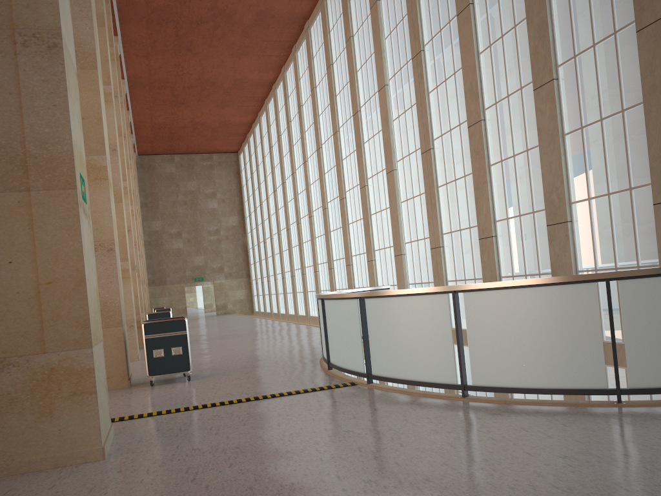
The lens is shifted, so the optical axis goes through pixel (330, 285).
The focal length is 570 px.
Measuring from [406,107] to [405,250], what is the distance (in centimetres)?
564

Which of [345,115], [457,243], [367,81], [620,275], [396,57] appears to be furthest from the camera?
[345,115]

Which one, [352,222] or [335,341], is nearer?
[335,341]

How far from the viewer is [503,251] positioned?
1692cm

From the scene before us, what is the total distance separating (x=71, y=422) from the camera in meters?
7.30

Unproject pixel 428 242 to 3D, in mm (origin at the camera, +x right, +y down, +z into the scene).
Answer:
(3689, -1609, 21406)

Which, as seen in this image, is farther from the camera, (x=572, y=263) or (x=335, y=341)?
(x=572, y=263)

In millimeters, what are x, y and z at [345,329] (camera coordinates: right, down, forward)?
(309, 901, 11641)

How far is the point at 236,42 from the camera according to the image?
35014 millimetres

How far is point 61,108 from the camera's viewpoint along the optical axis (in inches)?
290

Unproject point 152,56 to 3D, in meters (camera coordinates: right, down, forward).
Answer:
(-11.14, -14.34, 35.78)

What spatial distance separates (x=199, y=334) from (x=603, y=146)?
23.9m

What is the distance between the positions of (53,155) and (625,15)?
1147cm

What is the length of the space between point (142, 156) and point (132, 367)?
45.9 m

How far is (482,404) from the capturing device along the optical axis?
8363 millimetres

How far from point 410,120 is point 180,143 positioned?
130 feet

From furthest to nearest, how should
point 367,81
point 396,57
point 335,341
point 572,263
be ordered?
point 367,81, point 396,57, point 572,263, point 335,341

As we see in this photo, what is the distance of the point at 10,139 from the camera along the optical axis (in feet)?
23.7

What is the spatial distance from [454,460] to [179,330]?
9150 mm

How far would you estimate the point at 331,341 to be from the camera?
500 inches

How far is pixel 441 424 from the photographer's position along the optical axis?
7.47 m

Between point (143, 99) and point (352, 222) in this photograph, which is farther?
point (143, 99)

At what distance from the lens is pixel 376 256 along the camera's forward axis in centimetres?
2657
